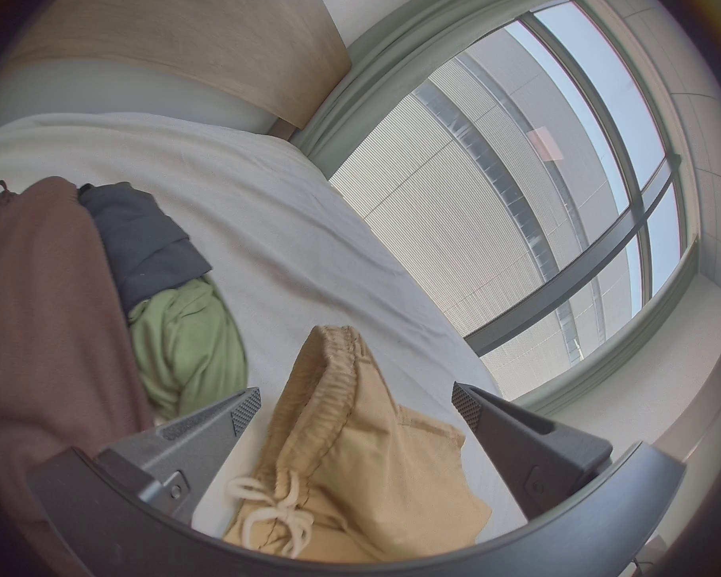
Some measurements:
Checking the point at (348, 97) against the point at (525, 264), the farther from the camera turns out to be the point at (525, 264).
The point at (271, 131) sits 69.0 centimeters from the camera.
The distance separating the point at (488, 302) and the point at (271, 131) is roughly 149.2 centimeters.
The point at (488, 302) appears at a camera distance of 119.3 centimeters.
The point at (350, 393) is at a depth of 12.2 centimeters.
